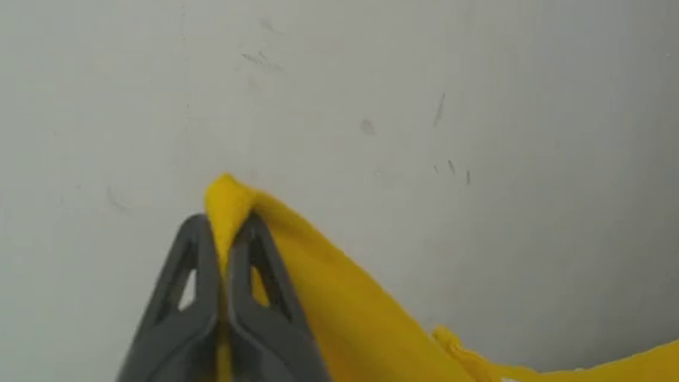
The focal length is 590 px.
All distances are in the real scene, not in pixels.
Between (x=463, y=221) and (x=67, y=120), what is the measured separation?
1.096 feet

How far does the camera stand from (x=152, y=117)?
15.51 inches

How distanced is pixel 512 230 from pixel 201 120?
30.0 centimetres

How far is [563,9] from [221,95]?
272 millimetres

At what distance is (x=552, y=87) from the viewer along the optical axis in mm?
504

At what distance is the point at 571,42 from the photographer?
0.492 m

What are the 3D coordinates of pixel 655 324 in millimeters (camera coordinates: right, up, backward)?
(328, -140, -689)

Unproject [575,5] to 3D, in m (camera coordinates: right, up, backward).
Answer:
(0.180, 0.144, -0.479)

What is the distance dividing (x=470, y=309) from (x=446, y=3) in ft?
0.944

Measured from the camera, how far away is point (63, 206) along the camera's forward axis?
1.304 feet

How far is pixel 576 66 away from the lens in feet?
1.652

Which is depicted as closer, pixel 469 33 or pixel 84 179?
pixel 84 179

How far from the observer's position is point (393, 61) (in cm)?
44.3

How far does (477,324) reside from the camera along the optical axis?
595 millimetres

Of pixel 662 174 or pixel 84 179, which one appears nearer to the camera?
pixel 84 179

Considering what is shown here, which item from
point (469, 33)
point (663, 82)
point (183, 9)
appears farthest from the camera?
point (663, 82)

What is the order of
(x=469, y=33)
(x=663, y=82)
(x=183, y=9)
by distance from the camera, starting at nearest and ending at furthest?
1. (x=183, y=9)
2. (x=469, y=33)
3. (x=663, y=82)

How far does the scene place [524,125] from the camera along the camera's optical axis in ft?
1.674

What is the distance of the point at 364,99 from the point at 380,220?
10.8 cm

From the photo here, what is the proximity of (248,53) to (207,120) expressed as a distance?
0.056 metres

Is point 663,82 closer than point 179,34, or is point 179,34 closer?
point 179,34

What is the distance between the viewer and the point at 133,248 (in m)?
0.432

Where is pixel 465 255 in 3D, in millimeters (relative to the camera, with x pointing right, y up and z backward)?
(108, -56, -551)
